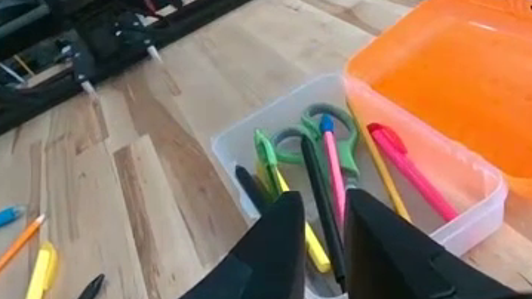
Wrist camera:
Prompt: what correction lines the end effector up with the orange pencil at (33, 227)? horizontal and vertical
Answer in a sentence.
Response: Shift it 9.7 inches left and 7.8 inches down.

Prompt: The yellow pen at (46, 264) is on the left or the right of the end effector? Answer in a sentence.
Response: I'm going with left.

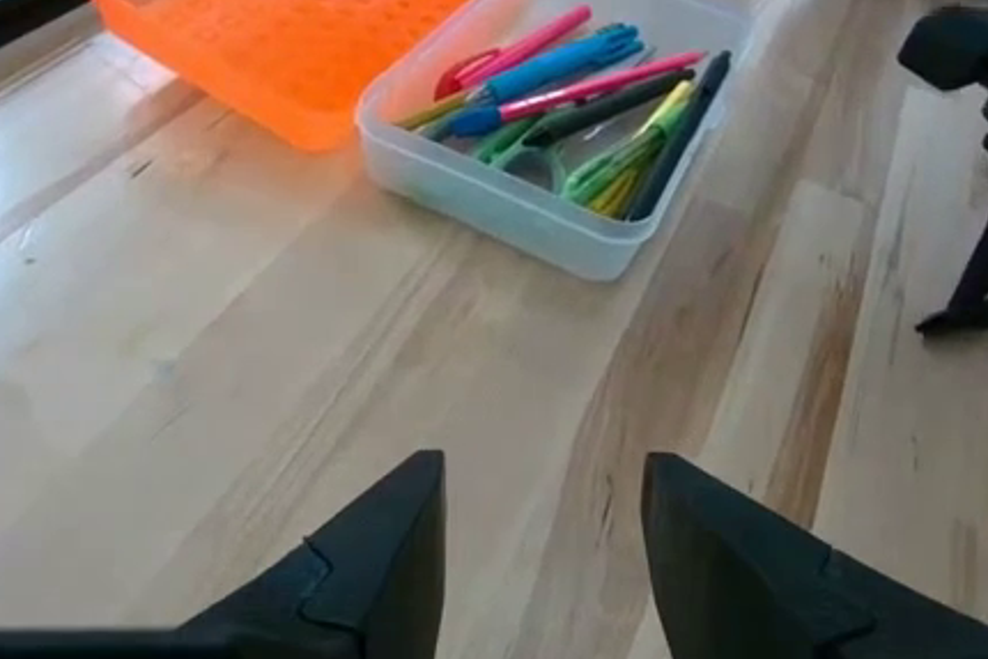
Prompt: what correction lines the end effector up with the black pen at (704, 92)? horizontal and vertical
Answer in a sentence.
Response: Shift it 3.8 inches right and 2.2 inches up.

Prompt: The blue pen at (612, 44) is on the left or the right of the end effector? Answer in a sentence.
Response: I'm going with right.

